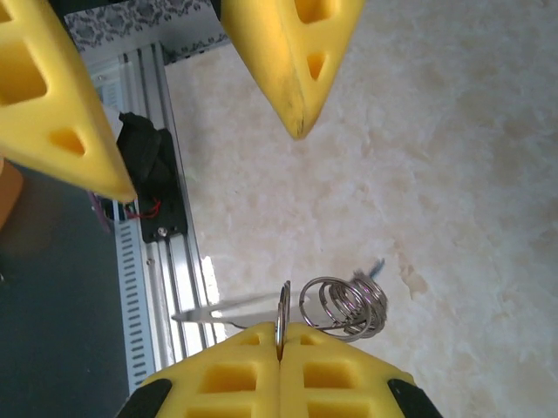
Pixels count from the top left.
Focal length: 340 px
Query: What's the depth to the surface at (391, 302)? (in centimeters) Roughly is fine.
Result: 45 centimeters
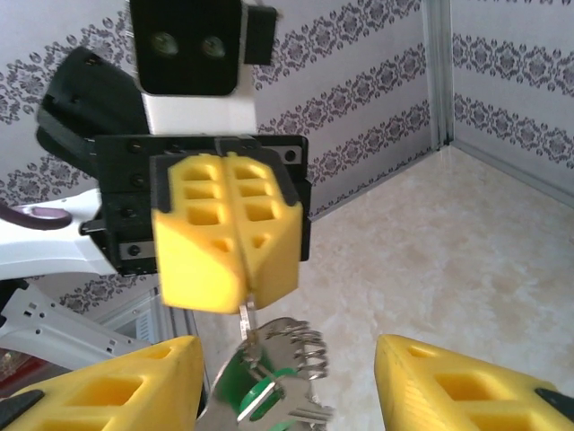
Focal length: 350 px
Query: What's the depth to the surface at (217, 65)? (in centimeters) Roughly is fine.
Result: 15 centimeters
